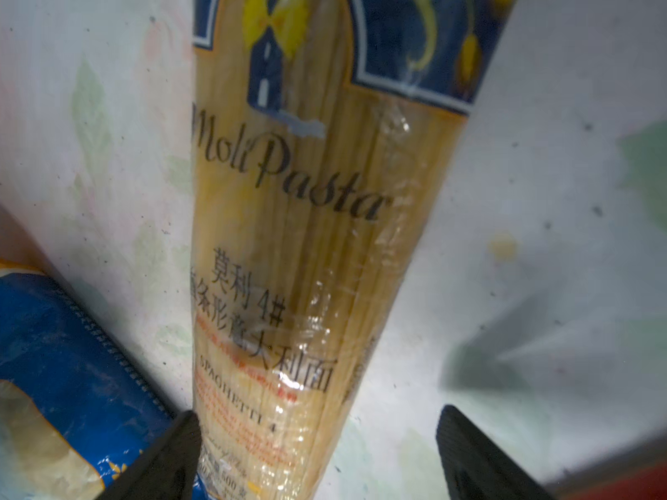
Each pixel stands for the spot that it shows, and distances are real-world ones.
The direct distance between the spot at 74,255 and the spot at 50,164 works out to 0.054 m.
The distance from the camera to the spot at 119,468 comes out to 0.059 m.
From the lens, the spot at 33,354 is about 0.153 m away.
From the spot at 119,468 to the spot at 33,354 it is 0.160 m.
